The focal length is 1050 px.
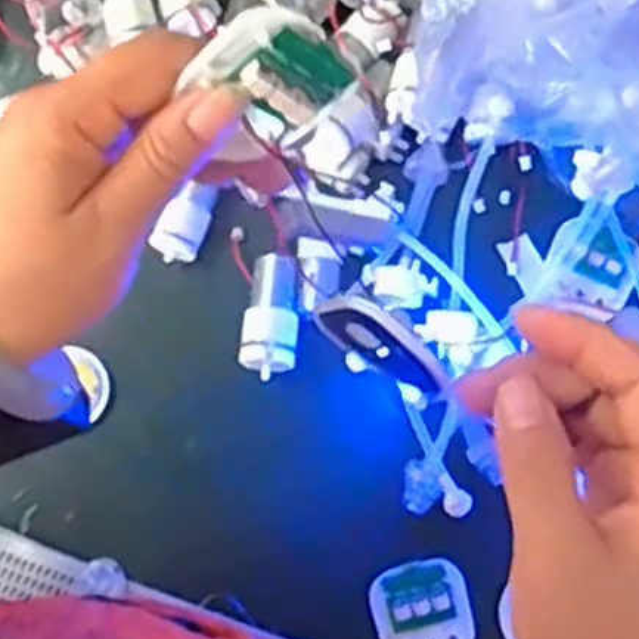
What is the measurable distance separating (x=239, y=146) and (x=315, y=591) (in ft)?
1.03

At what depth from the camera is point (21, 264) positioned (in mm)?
304

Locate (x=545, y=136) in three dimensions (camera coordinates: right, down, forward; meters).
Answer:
(0.129, -0.104, 0.591)

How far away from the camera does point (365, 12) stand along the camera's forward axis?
56.9cm

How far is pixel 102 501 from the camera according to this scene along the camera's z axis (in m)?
0.59

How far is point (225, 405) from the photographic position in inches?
23.75

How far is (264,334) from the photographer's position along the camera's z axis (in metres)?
0.57

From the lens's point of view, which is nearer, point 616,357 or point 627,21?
point 616,357

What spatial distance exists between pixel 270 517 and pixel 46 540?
0.12 metres

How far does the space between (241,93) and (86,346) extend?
0.31m

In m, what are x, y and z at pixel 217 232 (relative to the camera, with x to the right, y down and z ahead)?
(-0.058, -0.050, 0.600)

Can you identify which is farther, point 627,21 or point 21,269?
point 627,21

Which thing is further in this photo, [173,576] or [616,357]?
[173,576]

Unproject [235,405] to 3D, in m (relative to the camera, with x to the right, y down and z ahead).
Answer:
(-0.048, 0.049, 0.604)

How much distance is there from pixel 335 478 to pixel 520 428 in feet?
0.98

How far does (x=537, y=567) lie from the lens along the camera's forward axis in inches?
11.97

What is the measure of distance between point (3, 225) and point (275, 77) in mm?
91

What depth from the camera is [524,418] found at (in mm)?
309

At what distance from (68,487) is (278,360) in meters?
0.14

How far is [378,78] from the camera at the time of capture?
576 mm

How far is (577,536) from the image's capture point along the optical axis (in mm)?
301
